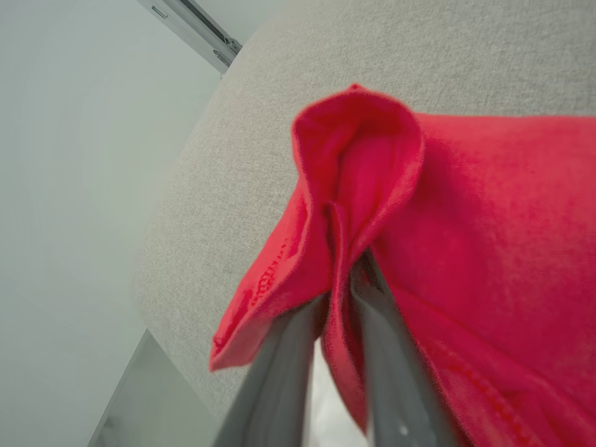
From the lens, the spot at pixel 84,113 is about 75.8 cm away.
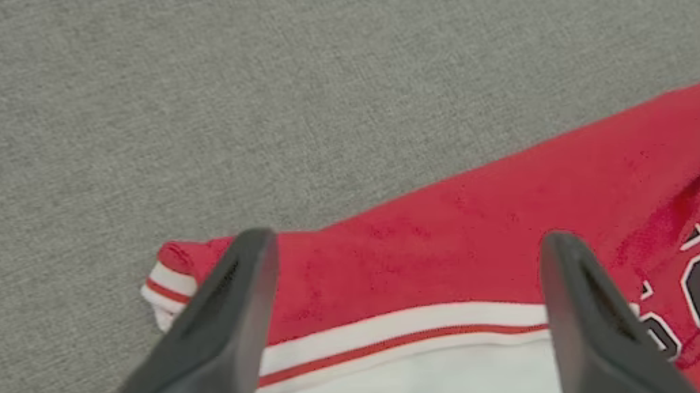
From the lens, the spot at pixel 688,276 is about 30.6 cm away.
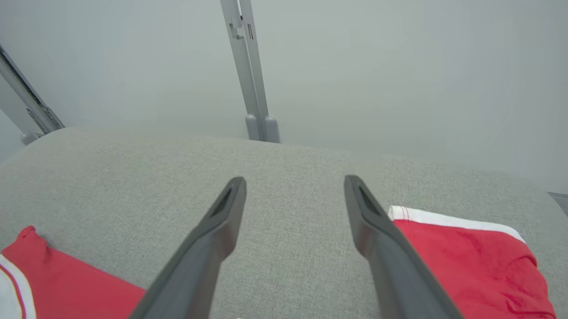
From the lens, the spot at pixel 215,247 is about 7.7 cm away.
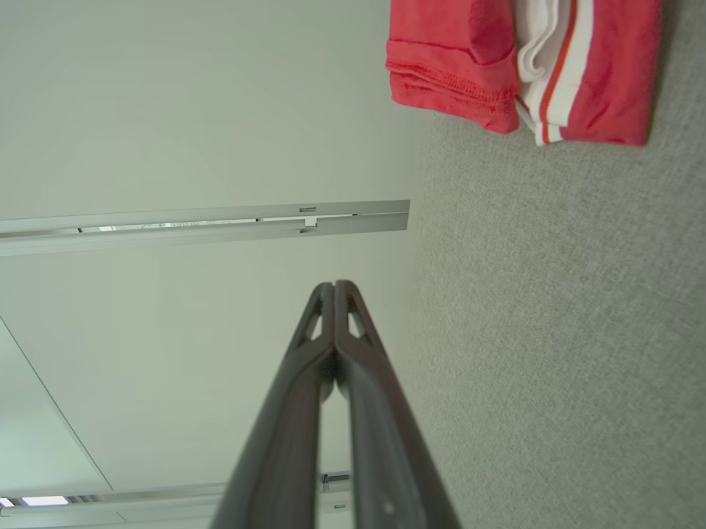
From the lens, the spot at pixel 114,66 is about 59.1 cm away.
